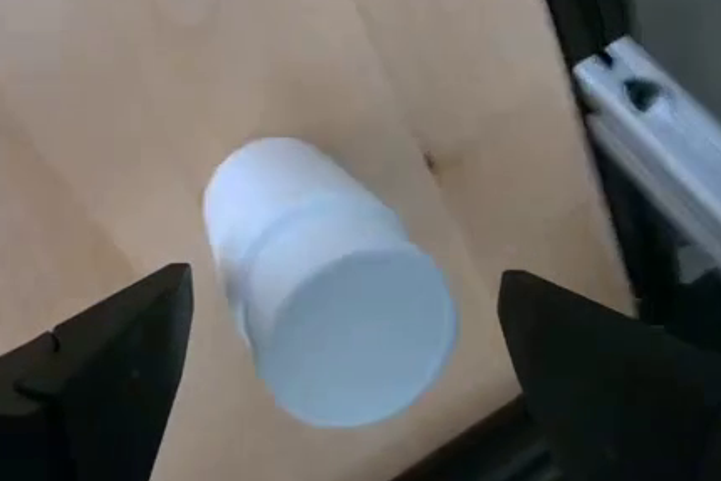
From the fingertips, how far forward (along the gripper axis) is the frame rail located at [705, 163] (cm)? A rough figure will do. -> 7 centimetres ahead.
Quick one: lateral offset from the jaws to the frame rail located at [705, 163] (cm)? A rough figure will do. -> Should be 12 centimetres right.
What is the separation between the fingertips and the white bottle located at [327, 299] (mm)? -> My estimate: 14 millimetres.
